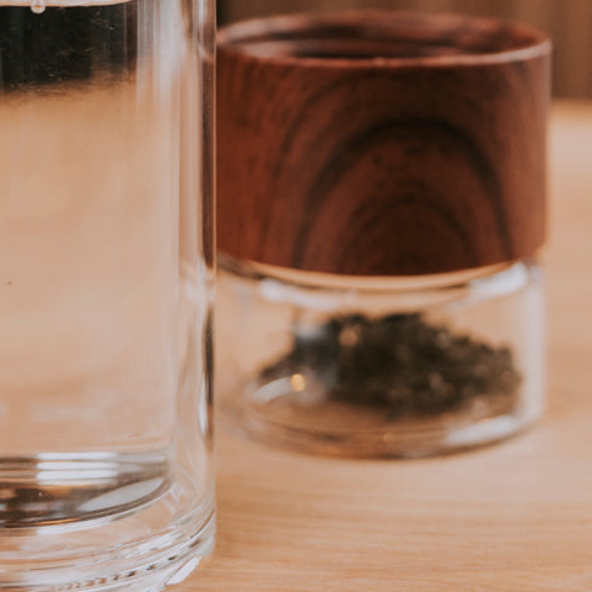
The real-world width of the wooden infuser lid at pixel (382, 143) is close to 6.6cm.
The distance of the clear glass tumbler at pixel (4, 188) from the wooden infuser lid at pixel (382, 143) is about 9.5cm.
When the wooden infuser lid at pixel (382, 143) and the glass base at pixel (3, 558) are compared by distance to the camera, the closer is the glass base.
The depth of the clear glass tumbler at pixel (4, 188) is 48.2cm.
